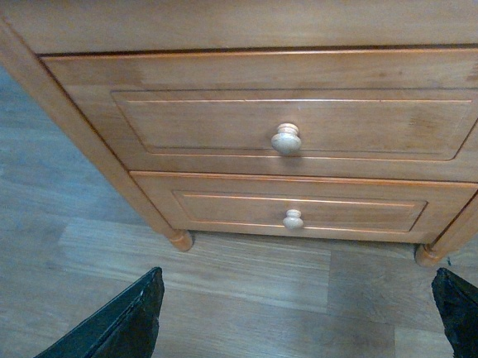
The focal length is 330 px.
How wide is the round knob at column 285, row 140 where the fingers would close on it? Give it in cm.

approximately 2.2 centimeters

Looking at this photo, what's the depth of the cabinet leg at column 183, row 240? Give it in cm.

approximately 55.6 centimeters

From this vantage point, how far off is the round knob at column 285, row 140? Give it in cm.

approximately 26.7 centimeters

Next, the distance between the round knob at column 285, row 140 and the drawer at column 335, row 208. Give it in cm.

approximately 15.0 centimeters

